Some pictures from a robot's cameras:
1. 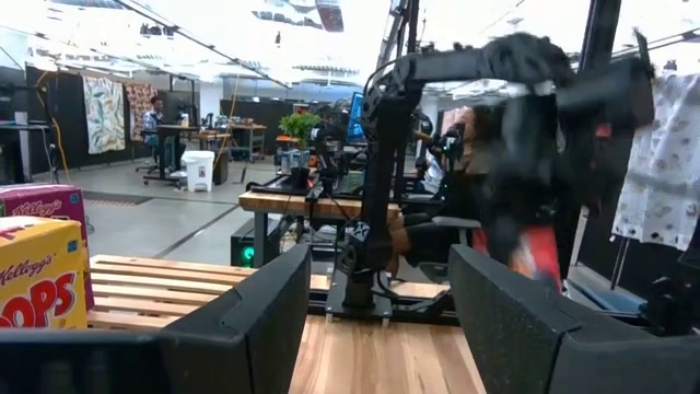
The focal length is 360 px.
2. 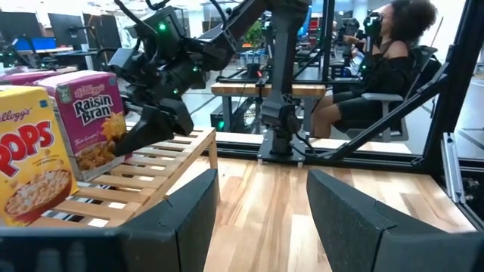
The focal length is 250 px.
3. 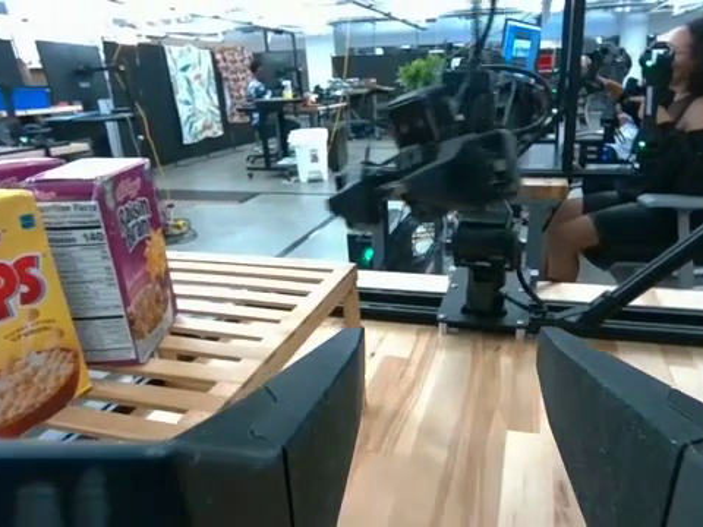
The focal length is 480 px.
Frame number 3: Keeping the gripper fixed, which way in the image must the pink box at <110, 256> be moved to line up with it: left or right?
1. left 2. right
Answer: 2
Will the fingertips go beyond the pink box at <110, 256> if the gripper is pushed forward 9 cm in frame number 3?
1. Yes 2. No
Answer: 2
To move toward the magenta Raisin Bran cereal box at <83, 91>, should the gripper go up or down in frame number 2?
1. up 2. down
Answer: 1
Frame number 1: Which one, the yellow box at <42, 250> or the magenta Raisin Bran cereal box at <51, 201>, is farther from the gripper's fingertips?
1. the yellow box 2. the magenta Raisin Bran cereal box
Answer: 2
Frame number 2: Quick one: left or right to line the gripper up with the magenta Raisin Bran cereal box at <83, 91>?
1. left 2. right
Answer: 1
